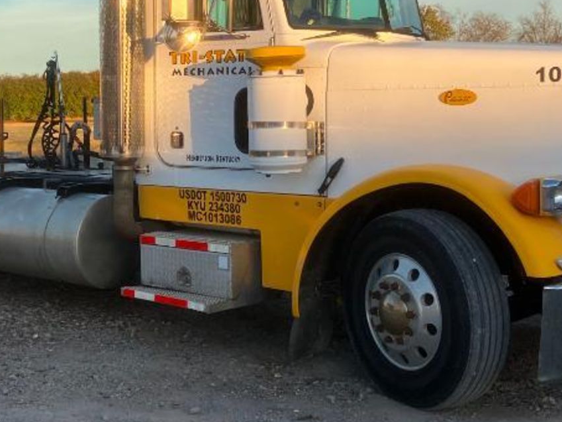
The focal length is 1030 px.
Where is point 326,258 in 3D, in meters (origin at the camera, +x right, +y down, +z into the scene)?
(0.26, 0.28, 6.25)

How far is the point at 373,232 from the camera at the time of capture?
588cm

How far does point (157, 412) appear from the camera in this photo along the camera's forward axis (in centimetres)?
577

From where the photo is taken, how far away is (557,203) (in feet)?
17.4

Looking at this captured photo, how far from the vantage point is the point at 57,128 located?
31.8 feet

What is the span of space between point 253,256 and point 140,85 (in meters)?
1.50

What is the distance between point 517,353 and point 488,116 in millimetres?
2116

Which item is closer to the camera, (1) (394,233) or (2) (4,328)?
(1) (394,233)

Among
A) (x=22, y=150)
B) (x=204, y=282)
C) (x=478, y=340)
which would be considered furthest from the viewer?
(x=22, y=150)

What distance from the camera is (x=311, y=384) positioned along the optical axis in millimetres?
6327

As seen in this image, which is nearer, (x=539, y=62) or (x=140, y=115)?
(x=539, y=62)

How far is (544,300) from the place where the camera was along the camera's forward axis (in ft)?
17.3

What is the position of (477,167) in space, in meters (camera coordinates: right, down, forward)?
(1.05, -0.23, 5.67)

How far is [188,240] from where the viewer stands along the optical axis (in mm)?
6798

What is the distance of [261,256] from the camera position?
6574 millimetres

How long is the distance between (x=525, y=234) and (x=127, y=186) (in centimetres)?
301

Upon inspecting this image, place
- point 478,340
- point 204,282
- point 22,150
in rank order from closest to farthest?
point 478,340
point 204,282
point 22,150

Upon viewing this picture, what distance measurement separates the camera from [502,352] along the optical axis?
18.2 ft

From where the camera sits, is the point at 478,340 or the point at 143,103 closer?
the point at 478,340

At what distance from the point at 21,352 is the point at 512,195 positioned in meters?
3.52

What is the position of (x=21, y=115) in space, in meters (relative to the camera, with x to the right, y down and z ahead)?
(-10.84, -3.99, 42.45)

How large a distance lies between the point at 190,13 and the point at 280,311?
2793 mm

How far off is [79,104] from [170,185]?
3.69 m
